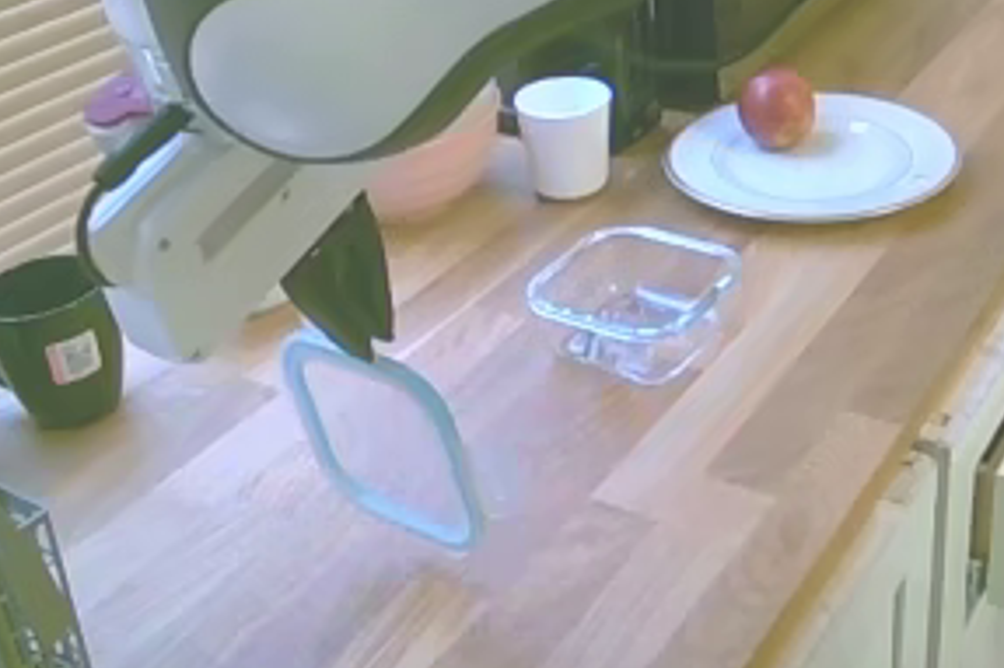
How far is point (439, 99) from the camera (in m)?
0.409
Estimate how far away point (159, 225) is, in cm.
52.7
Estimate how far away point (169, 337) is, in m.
0.550
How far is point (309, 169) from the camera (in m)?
0.595
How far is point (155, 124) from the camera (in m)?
0.532
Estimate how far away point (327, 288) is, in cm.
64.0
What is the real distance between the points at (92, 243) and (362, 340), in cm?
18.0
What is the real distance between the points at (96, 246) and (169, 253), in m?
0.027
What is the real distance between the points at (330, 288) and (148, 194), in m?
0.130
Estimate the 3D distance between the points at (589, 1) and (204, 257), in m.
0.243
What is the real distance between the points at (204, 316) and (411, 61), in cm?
21.7
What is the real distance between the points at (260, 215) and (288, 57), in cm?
19.8
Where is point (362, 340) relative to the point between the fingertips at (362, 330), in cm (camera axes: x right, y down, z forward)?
0.3, 0.3, -1.6
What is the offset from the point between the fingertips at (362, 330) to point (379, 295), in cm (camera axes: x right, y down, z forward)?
1.1, -1.9, -1.4
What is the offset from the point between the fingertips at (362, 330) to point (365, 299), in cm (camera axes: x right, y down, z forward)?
0.6, -1.7, -2.0
